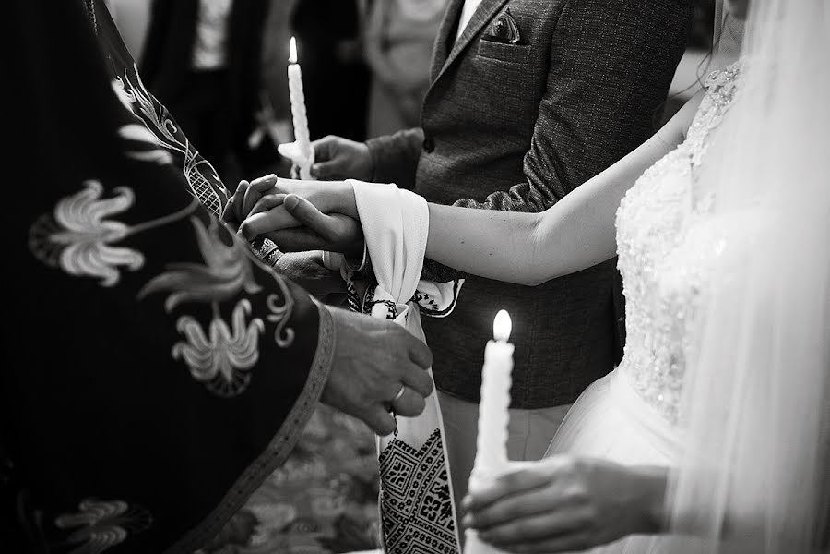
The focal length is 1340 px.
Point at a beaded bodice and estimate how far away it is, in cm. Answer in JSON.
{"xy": [669, 256], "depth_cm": 144.9}
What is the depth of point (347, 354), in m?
1.36
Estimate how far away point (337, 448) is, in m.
2.29
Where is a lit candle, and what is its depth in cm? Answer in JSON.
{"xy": [299, 120], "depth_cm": 170.3}
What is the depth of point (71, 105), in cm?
126.6
